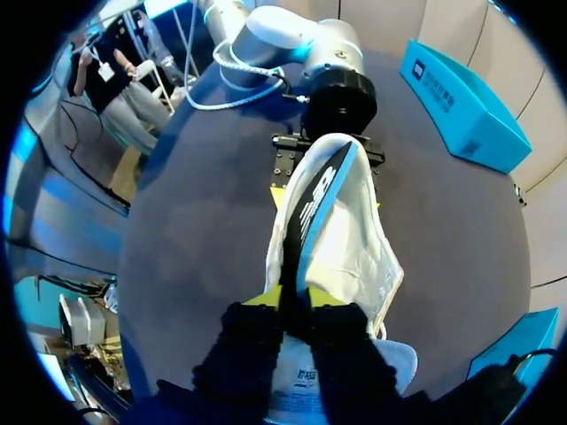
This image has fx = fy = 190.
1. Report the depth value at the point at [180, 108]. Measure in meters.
That's 0.352 meters.
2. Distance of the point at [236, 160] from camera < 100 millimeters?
No
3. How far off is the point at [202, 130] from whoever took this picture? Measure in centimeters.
Around 30.9 centimeters.
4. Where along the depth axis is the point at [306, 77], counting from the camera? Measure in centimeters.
It's 20.1 centimeters away.
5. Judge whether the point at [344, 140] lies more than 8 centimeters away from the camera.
Yes
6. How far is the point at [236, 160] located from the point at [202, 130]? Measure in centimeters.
About 12.8 centimeters, straight-line.
